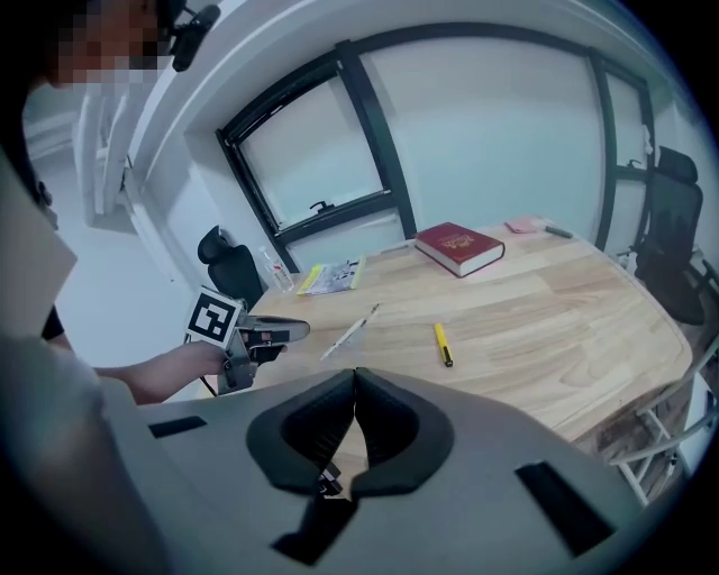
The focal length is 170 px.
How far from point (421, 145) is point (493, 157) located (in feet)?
1.399

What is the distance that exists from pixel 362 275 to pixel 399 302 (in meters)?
0.220

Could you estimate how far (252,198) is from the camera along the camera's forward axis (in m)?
0.981

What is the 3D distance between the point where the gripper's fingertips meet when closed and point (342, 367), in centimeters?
26.8

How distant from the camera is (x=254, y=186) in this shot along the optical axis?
3.154 feet

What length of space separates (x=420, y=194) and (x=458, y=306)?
0.796 metres

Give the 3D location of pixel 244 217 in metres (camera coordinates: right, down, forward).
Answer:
(-0.737, -0.439, 0.953)

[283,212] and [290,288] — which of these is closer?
[290,288]

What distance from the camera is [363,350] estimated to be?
1.174 feet

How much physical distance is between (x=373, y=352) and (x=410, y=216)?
2.659 feet

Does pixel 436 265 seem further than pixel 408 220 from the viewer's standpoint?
No

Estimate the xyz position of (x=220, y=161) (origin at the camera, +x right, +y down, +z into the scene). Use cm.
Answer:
(-87.7, -79.6, 77.0)

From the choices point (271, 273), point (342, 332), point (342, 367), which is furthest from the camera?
point (271, 273)

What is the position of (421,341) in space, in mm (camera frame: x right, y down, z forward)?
(133, 118, 321)

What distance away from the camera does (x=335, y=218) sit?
1026mm

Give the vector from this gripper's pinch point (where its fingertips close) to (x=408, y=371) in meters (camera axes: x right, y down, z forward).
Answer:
(0.103, 0.108, 0.177)

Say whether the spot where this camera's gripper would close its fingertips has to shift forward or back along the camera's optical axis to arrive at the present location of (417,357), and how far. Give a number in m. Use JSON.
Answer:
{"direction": "forward", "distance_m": 0.192}

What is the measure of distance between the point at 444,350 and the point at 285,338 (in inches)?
10.90

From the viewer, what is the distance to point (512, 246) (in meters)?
0.427

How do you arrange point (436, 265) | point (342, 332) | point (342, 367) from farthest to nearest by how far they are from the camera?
point (436, 265) → point (342, 332) → point (342, 367)

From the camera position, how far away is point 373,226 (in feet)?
3.453

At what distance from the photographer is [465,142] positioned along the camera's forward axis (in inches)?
25.84

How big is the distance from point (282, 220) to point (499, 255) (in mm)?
1271

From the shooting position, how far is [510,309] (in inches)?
11.18

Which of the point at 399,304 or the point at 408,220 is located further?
the point at 408,220

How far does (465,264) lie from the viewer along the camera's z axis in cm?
39.9

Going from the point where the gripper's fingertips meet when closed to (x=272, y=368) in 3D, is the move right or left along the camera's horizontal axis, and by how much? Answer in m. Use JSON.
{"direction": "left", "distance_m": 0.221}
